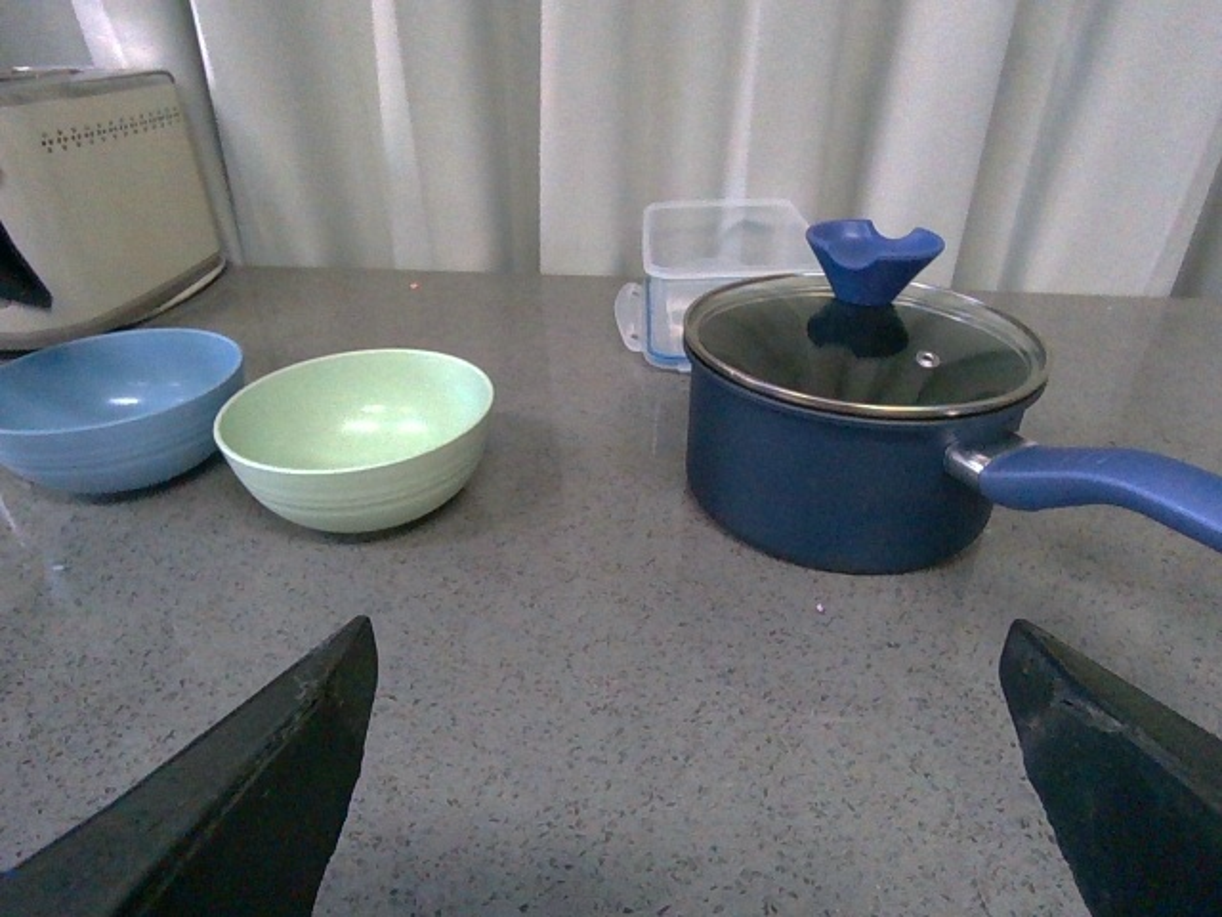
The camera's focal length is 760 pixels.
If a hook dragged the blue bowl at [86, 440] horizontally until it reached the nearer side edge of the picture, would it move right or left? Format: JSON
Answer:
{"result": "left"}
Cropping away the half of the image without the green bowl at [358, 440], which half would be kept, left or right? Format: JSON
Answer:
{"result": "left"}
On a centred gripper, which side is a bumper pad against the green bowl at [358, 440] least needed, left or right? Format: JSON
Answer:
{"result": "right"}
